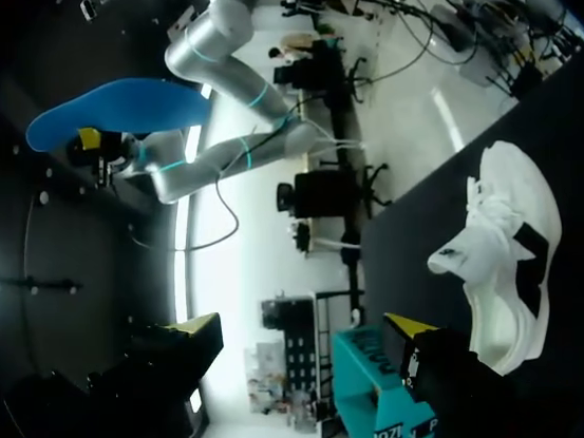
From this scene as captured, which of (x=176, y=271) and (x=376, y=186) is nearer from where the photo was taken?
(x=376, y=186)

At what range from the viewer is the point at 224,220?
3.18 m

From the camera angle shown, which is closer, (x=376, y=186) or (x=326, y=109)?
(x=376, y=186)

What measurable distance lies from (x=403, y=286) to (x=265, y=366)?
2.65m

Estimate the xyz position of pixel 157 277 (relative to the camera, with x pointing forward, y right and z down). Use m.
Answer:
(2.712, -1.939, 0.794)

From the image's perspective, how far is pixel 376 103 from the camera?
214.8 cm

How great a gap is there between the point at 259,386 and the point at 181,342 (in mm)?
3548

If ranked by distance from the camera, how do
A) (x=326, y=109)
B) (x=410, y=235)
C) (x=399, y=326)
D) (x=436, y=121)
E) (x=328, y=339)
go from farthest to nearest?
(x=326, y=109) → (x=328, y=339) → (x=436, y=121) → (x=410, y=235) → (x=399, y=326)

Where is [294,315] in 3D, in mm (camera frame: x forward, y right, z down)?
(2499, 17, 1149)

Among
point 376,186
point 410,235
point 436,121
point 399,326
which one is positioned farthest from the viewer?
point 376,186

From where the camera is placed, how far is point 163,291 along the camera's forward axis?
105.29 inches

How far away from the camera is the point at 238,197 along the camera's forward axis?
3.26m

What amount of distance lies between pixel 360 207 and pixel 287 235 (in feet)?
3.53

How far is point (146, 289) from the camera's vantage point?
2.64 m

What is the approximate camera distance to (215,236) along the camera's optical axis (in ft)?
10.25

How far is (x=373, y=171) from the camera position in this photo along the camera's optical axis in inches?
95.53

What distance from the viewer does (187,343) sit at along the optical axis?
7.1cm

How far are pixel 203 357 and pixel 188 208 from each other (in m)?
3.52

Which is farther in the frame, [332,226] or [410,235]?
[332,226]

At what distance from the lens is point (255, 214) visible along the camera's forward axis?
3.19 meters

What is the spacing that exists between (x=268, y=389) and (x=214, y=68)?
361.9 centimetres

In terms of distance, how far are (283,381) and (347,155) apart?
3.55 meters

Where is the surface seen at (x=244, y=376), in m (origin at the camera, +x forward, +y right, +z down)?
(2.653, -0.743, 2.306)
